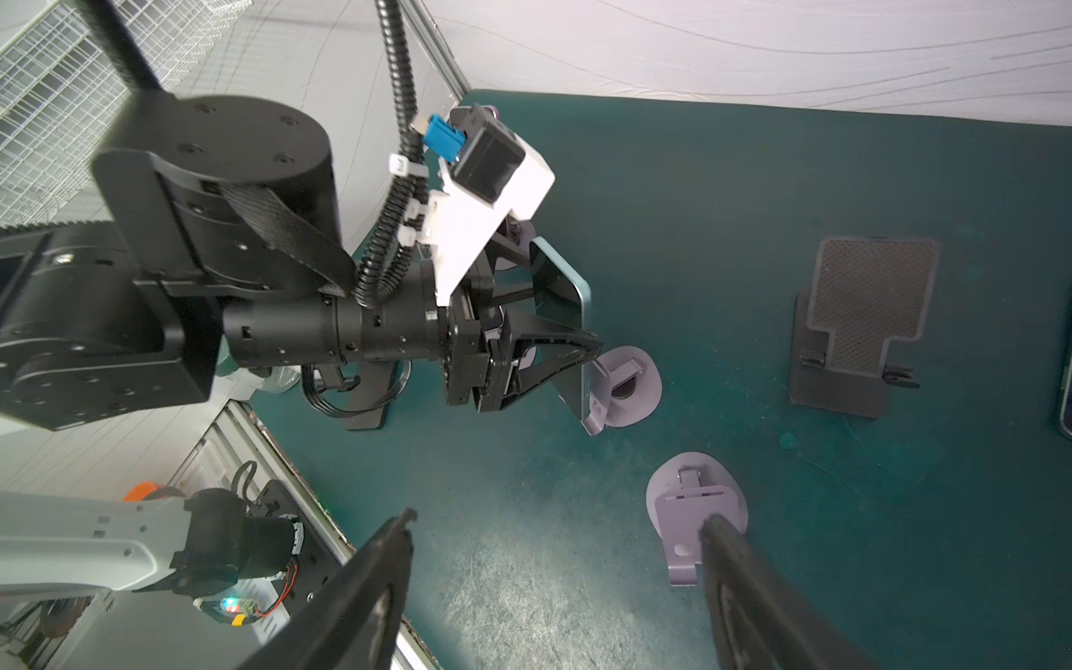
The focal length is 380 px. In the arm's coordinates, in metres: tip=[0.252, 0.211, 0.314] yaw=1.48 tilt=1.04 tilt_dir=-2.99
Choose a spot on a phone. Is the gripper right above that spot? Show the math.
Phone: pixel (560, 287)
Spot straight below the gripper: (668, 549)
Error right in the image: about -0.033 m
Error up in the image: about 0.146 m
Image right, in the arm's axes = (cos(yaw), sin(yaw)) = (cos(1.48), sin(1.48)) = (0.091, 0.996)
Image up, in the arm's axes = (-sin(yaw), cos(yaw)) = (-0.996, 0.091)
Move = error right * image right + error up * image up = -0.033 * (0.091, 0.996) + 0.146 * (-0.996, 0.091) = (-0.148, -0.020) m
Goal = tip + move = (0.252, 0.211) + (-0.148, -0.020) = (0.104, 0.191) m
Length of the move = sqrt((-0.148)^2 + (-0.020)^2) = 0.149 m
Lined up (within 0.02 m)? 0.149 >= 0.02, so no
